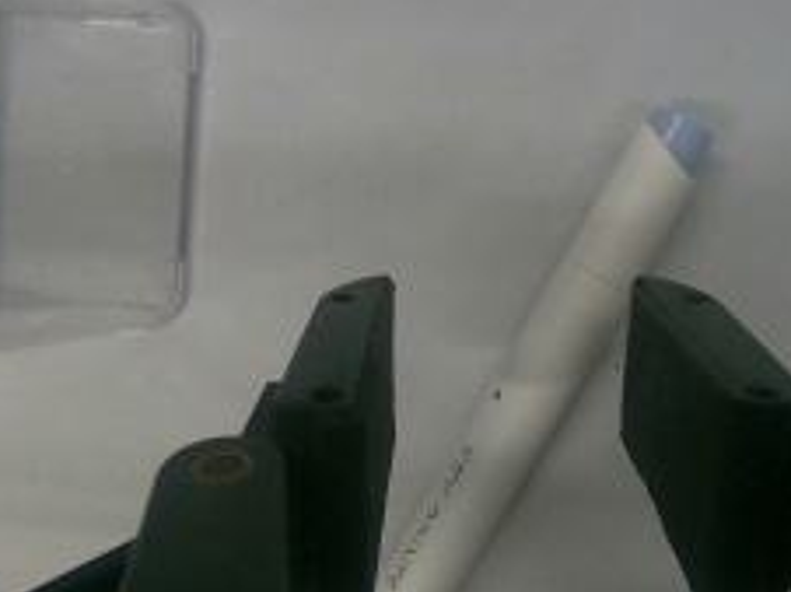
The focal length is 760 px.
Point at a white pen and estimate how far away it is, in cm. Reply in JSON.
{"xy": [530, 397], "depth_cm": 12.1}
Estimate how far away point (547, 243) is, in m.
0.130
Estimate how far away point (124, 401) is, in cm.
14.8
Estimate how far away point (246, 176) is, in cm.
14.1
